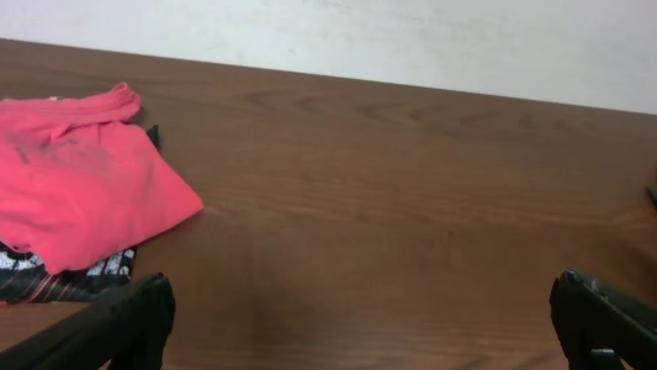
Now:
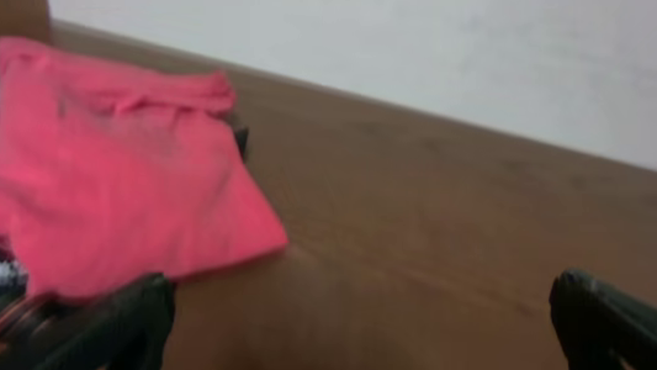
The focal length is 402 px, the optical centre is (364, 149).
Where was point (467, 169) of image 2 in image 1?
[333, 120]
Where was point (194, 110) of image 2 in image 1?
[110, 122]
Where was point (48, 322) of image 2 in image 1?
[68, 286]
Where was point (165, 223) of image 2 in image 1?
[121, 215]
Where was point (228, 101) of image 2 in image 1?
[135, 106]
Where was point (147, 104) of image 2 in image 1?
[74, 127]
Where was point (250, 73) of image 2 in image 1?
[144, 59]
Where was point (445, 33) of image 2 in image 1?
[304, 10]
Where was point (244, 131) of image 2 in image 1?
[154, 127]
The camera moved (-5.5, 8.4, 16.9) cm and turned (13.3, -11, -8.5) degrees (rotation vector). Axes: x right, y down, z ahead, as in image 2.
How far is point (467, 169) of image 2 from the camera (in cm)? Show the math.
In image 1: (333, 120)
Lens distortion: small
Corrected for the turn = (333, 120) rotated by (-13.3, 11, 8.5) degrees = (408, 215)
Parallax in x = 408 - 467 = -59 px
Pixels from centre = 408 - 364 = 44 px
Depth = (focal length * move right - pixels from centre * move ahead) / parallax = (402 * (-5.5) - 44 * 16.9) / (-59) = (-2211 - 743.6) / (-59) = -2954.6 / (-59) = 50.1 cm
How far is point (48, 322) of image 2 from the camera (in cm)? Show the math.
In image 1: (68, 286)
Lens distortion: small
Corrected for the turn = (68, 286) rotated by (-13.3, 11, 8.5) degrees = (130, 335)
Parallax in x = 130 - 48 = 82 px
Pixels from centre = 130 - 364 = -234 px
Depth = (focal length * move right - pixels from centre * move ahead) / parallax = (402 * (-5.5) - (-234) * 16.9) / 82 = (-2211 - (-3954.6)) / 82 = 1743.6 / 82 = 21.3 cm
